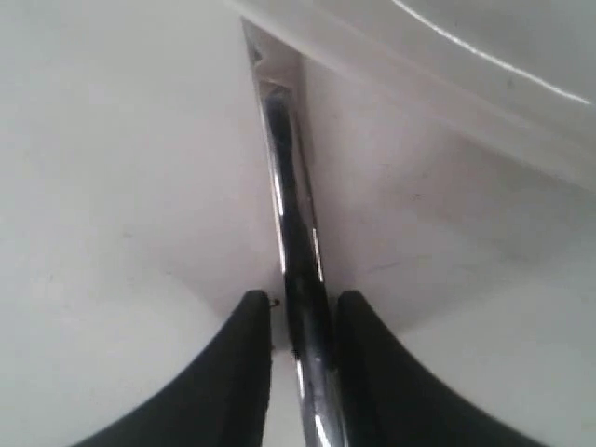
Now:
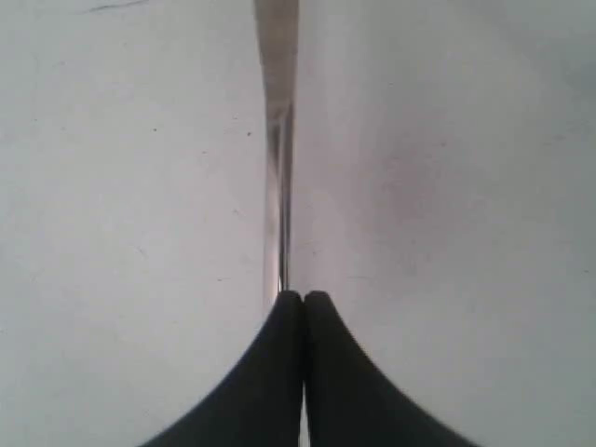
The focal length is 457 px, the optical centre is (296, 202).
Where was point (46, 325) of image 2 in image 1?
out of view
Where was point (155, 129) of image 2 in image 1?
out of view
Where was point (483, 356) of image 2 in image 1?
out of view
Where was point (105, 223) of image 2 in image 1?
out of view
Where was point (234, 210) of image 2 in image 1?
out of view
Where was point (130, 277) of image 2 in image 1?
out of view
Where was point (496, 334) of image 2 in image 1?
out of view
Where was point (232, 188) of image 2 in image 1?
out of view
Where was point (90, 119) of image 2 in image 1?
out of view
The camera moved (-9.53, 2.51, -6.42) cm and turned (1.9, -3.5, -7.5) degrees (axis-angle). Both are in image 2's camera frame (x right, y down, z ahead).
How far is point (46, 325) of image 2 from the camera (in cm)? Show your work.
Match in image 1: out of view, so can't triangulate
Depth ≈ 20.5 cm
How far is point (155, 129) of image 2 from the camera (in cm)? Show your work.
Match in image 1: out of view, so can't triangulate
Depth ≈ 19.3 cm
